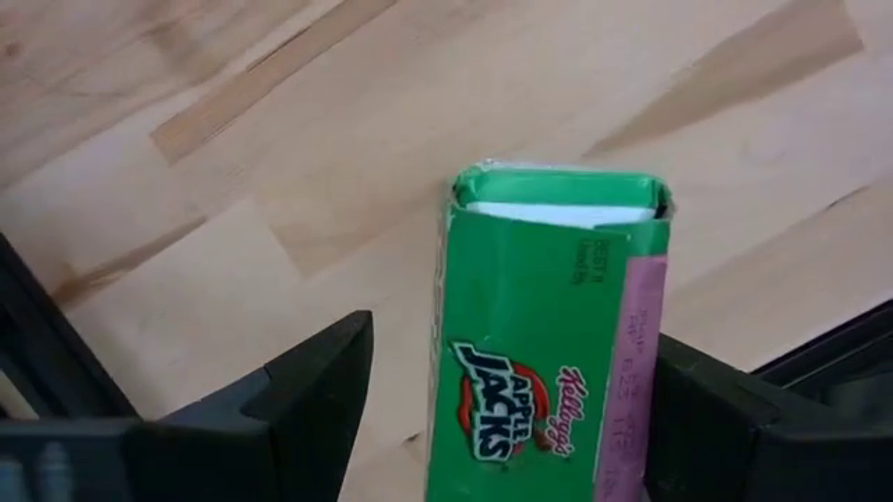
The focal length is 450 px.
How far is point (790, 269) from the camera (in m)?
0.205
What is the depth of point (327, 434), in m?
0.077
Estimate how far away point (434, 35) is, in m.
0.186
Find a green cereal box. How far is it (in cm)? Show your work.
Position in the image: (556, 232)
Edge pixels: (434, 329), (656, 347)
Size in pixels = √((656 - 434)² + (347 - 329)²) = 223 px
Real size ≈ 3.7 cm
Distance from the camera = focal length · real size / size in pixels = 450 · 3.7 / 223 = 7.5 cm
